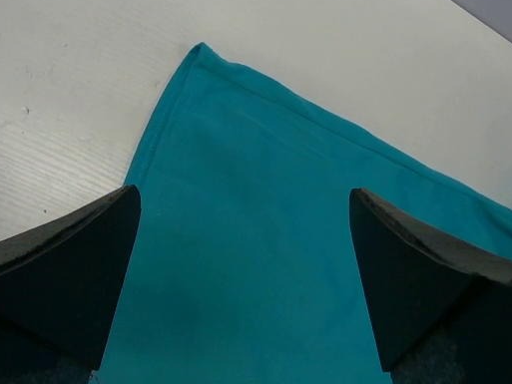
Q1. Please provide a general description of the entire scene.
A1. A plain teal-blue cloth with a visible hem lies spread out on a pale, off-white surface. Two dark gripper fingers extend into the view from the left and right edges.

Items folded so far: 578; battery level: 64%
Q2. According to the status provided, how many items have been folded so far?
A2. A total of 578 items have been folded so far.

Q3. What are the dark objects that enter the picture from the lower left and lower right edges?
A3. They appear to be the two fingers of the gripper.

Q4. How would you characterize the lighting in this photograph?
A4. Rather dim and soft.

Q5. What is the remaining forward travel for the fingers to reach the teal-blue cloth at <260, 235>? [cm]
A5. 5.9

